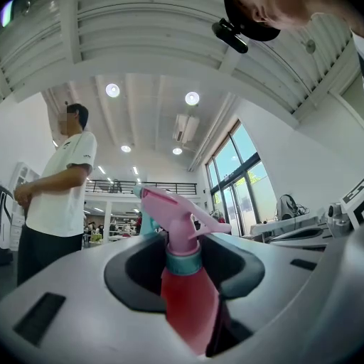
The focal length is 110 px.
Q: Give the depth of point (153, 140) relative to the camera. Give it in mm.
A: Somewhere near 6366 millimeters.
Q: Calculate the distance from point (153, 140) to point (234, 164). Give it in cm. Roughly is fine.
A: I'd say 495 centimeters.
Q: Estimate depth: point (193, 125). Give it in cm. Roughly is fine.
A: The depth is 463 centimeters.
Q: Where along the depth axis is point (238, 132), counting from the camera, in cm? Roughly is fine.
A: It's about 375 centimeters away.
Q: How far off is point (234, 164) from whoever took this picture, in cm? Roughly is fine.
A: It's about 403 centimeters away.
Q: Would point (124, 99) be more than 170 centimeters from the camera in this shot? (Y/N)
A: Y
